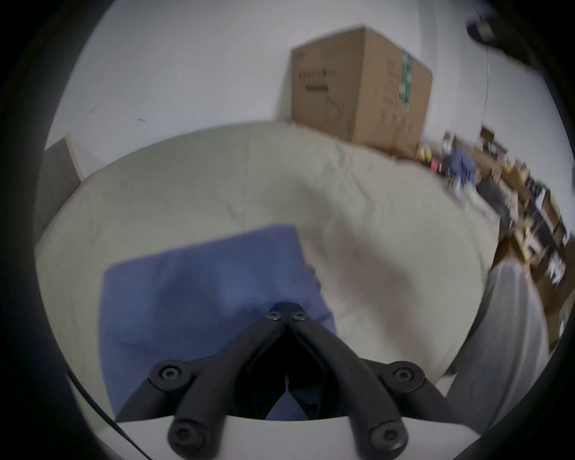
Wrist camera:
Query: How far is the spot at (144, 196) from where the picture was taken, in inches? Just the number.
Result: 11.1
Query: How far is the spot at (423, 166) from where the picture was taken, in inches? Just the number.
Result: 20.1
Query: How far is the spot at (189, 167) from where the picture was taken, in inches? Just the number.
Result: 14.7
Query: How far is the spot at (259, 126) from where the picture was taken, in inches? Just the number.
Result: 28.6
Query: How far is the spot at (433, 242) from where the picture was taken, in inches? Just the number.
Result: 8.8
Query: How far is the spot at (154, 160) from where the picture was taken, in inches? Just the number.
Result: 17.5
